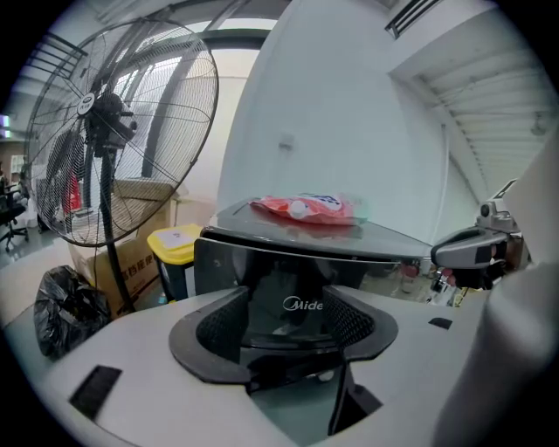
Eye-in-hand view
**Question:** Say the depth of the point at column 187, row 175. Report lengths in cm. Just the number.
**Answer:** 107.4

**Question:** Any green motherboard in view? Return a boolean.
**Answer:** false

